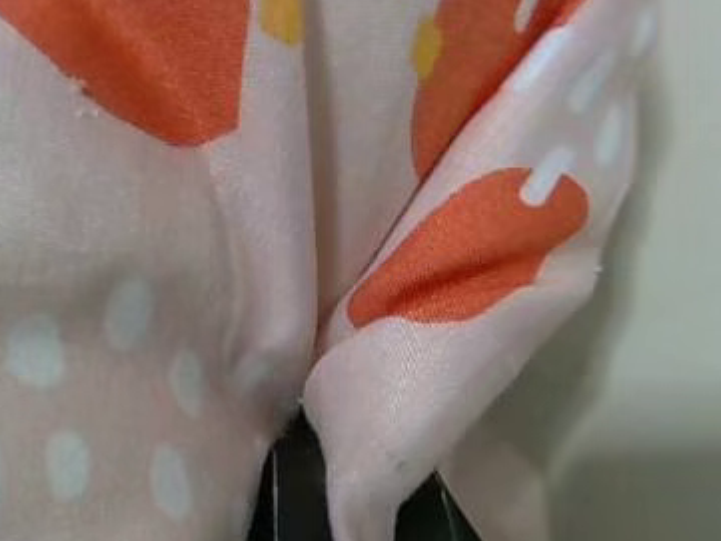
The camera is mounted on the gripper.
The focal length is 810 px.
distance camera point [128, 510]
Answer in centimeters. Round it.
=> 6
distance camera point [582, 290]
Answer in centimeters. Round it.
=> 9
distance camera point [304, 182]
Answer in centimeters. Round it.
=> 8
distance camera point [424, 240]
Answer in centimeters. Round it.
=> 9
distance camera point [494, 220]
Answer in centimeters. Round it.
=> 9
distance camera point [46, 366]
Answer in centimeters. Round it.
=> 6
